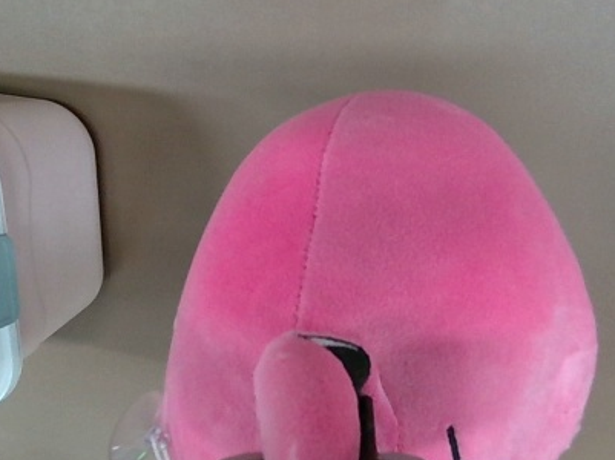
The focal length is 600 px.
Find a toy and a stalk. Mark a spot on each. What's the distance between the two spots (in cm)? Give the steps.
Toy: pixel (394, 255), depth: about 17.2 cm
Stalk: pixel (310, 439), depth: about 11.3 cm
Offset across the image: about 3.6 cm
Depth offset = 17.2 - 11.3 = 5.9 cm
Straight-line distance = sqrt(offset across the image^2 + depth offset^2) = sqrt(3.6^2 + 5.9^2) = 6.9 cm
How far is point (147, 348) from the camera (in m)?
0.562
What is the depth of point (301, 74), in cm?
44.7
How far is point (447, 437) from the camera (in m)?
0.161
